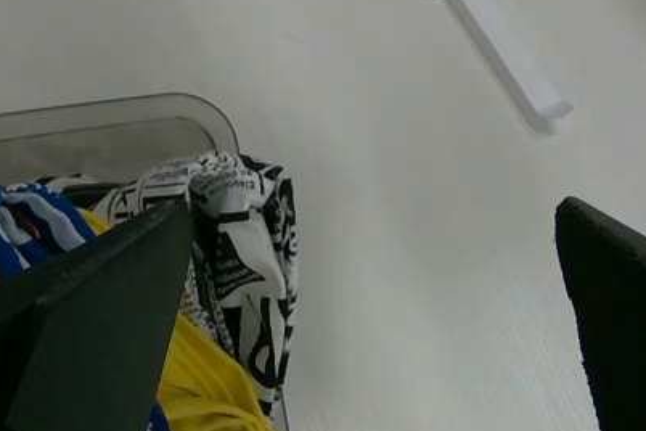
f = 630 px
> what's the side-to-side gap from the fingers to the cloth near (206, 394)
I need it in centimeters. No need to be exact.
Just about 9 cm to the left.
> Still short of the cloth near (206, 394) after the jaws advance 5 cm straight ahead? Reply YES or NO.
NO
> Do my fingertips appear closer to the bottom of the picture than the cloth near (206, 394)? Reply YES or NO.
NO.
